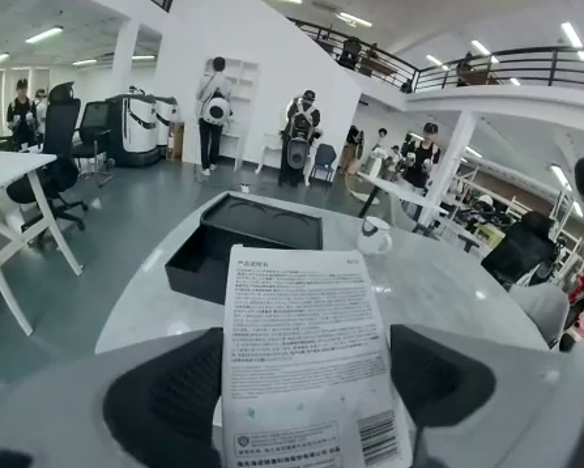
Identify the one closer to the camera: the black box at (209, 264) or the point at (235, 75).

black box at (209, 264)

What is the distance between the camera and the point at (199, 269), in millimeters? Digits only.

383

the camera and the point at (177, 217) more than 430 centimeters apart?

Nope

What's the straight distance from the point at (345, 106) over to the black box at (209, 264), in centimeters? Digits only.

404.6

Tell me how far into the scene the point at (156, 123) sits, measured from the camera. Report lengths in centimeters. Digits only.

266.0

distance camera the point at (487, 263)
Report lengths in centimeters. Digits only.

127.2

